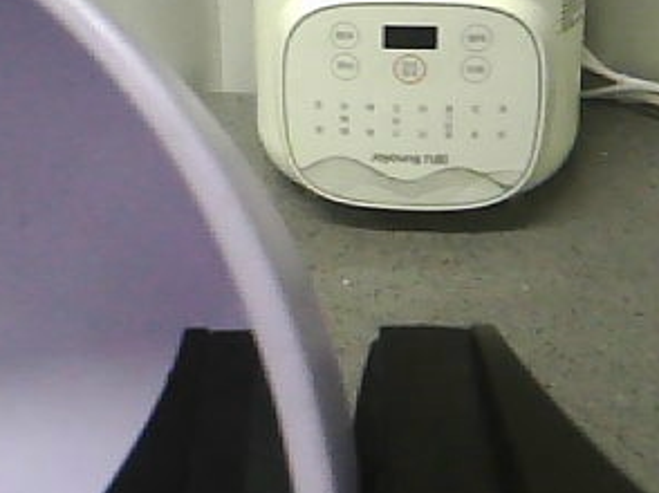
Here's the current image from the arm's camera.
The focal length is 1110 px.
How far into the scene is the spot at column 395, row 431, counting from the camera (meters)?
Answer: About 0.098 m.
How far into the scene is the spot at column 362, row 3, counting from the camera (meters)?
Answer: About 0.588 m.
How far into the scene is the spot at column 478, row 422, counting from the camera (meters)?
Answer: About 0.100 m.
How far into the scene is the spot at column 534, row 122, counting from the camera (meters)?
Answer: About 0.617 m.
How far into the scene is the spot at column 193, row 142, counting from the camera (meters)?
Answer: About 0.091 m.
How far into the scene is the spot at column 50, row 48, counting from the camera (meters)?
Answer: About 0.128 m.
